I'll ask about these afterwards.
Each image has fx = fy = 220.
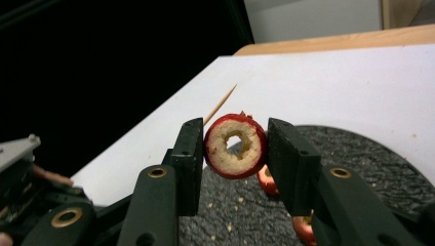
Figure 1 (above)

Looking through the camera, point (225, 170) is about 8 cm away.
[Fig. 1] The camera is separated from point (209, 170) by 26 cm.
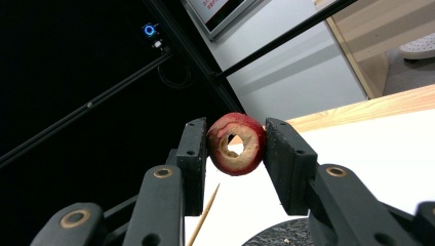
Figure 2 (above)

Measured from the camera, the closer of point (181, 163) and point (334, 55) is point (181, 163).
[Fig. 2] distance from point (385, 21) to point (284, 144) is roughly 150 cm
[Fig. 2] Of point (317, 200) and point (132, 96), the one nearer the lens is point (317, 200).
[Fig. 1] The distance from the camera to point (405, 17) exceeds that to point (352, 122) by 118 cm.
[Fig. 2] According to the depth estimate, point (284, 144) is 8 cm from the camera.
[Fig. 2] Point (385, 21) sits 117 cm from the camera.
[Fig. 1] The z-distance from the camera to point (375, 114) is 24 cm.
